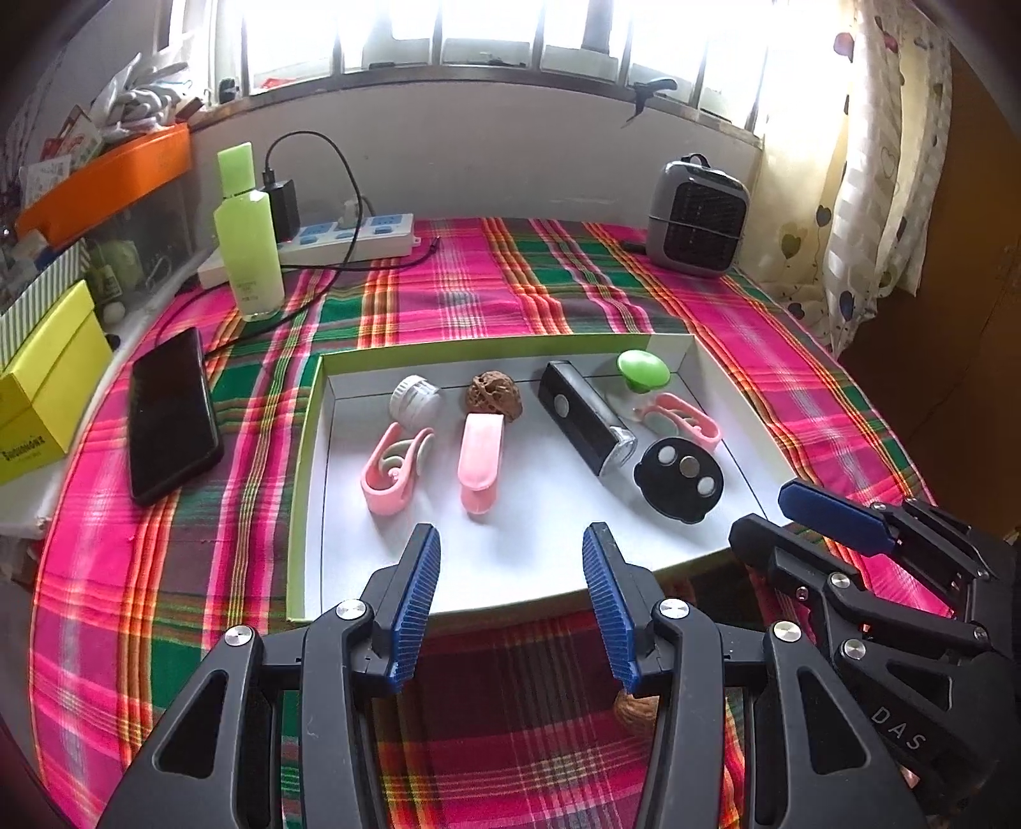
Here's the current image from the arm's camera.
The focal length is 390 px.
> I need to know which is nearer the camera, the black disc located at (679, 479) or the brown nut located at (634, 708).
The brown nut
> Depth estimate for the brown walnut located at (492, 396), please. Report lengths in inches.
8.0in
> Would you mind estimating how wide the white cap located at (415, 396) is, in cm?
2.6cm
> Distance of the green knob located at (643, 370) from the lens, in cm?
21.8cm
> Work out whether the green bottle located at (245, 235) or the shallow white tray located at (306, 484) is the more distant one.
The green bottle
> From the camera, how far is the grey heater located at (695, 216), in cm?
35.1cm
